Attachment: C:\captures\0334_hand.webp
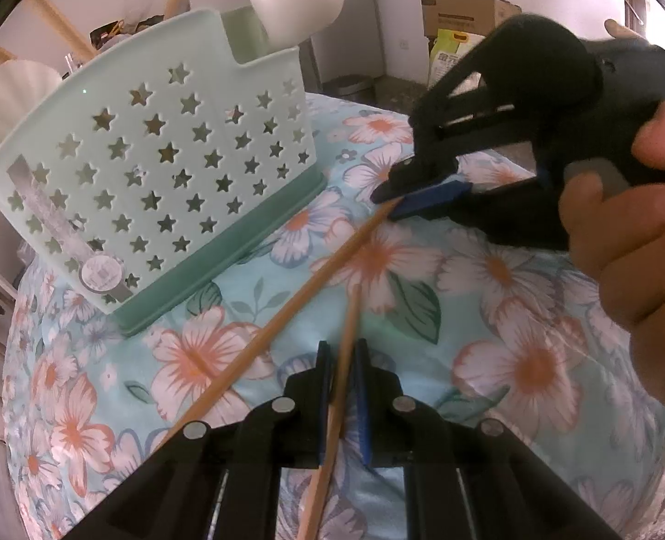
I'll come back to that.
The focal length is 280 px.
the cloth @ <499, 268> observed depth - 12.5 cm.
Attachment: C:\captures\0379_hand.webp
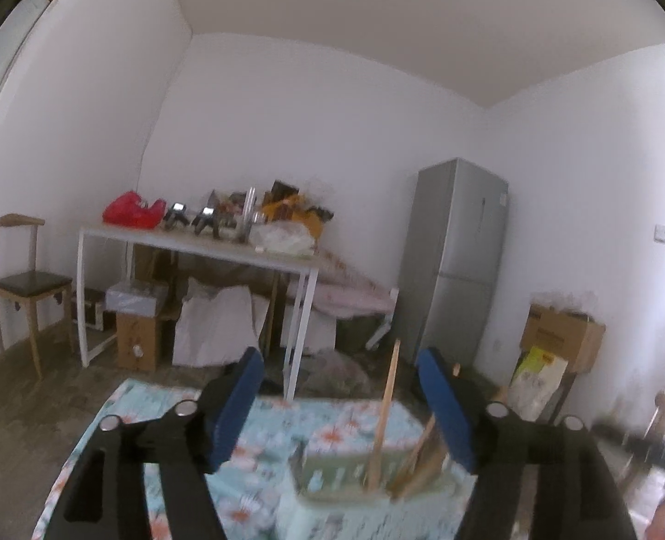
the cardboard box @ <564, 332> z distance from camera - 111.7 cm.
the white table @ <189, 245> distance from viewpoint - 98.4 cm.
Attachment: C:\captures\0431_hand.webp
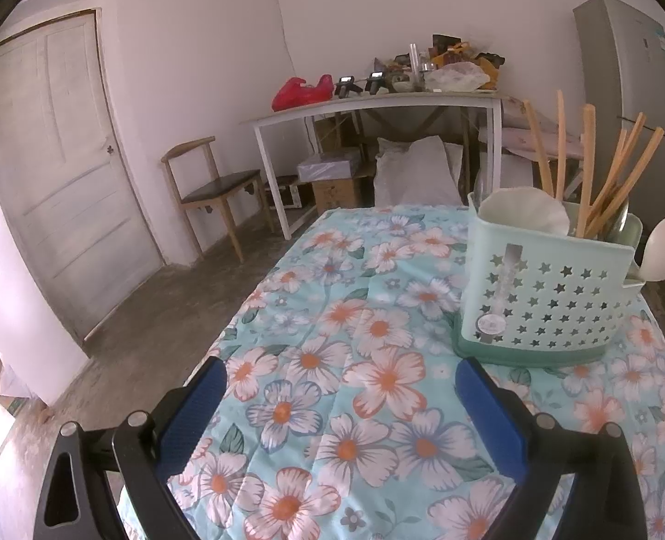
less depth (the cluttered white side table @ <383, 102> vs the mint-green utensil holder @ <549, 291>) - The mint-green utensil holder.
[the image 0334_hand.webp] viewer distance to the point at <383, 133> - 21.4 cm.
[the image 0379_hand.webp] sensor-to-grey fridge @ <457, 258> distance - 192.6 cm.
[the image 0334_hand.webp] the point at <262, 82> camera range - 11.8 cm.
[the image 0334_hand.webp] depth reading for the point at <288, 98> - 13.7 cm.
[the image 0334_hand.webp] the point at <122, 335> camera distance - 13.5 cm.
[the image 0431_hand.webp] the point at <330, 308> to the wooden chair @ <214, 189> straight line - 131.4 cm.
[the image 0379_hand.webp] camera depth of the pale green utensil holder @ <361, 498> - 15.2 cm.
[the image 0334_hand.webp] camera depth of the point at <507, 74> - 7.1 cm.
